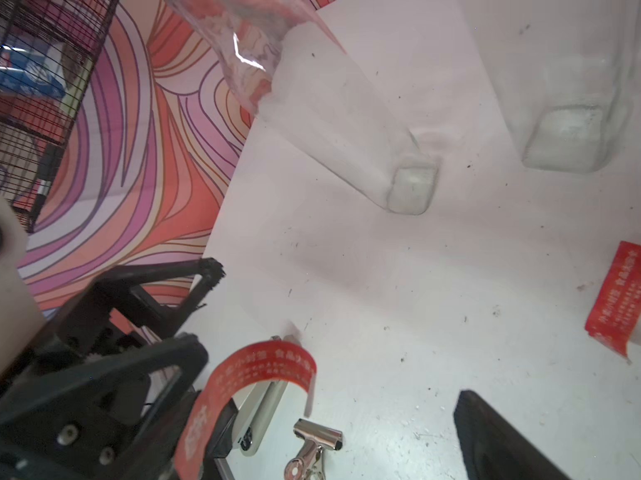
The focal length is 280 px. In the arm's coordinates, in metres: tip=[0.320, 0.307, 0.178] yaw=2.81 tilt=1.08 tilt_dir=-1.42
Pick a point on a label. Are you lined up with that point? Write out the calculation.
Label: pixel (638, 263)
Where the gripper would land if it went straight down: (478, 397)
Offset right in the image ≈ 0.107 m
Offset up in the image ≈ 0.072 m
Image right, in the arm's axes = (cos(yaw), sin(yaw)) = (cos(2.81), sin(2.81)) = (-0.946, 0.326)
Image up, in the arm's axes = (-sin(yaw), cos(yaw)) = (-0.326, -0.946)
Move = offset right × image right + offset up × image up = 0.107 × (-0.946, 0.326) + 0.072 × (-0.326, -0.946) = (-0.125, -0.033) m
Goal = tip + move = (0.320, 0.307) + (-0.125, -0.033) = (0.195, 0.274) m
Distance to move = √((-0.125)² + (-0.033)²) = 0.129 m
Lined up (within 0.02 m)? 0.129 ≥ 0.02, so no
